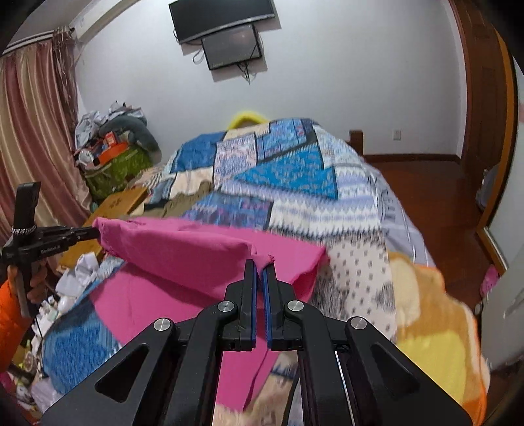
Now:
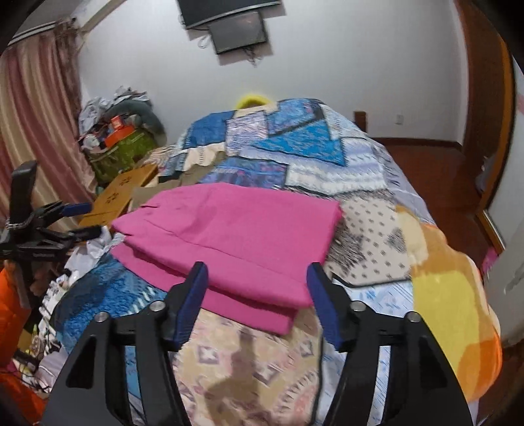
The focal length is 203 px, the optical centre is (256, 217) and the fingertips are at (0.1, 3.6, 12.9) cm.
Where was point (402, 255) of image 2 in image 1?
[390, 316]
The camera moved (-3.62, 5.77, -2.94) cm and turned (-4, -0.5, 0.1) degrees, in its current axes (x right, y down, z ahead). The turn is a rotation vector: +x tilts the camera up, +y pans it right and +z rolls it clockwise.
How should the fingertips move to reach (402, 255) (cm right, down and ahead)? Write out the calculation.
Same point in image 1: (390, 316)
Lens distortion: too large to triangulate
Depth by eye ~ 23.6 cm
Right of the camera ~ 21.5 cm
Down from the camera ~ 5.6 cm
From the fingertips = (right, down, depth) - fingertips = (21.5, 5.6, 23.6) - (0.1, 3.6, 12.9) = (21.4, 2.0, 10.7) cm
Is that point where the fingertips would close? no
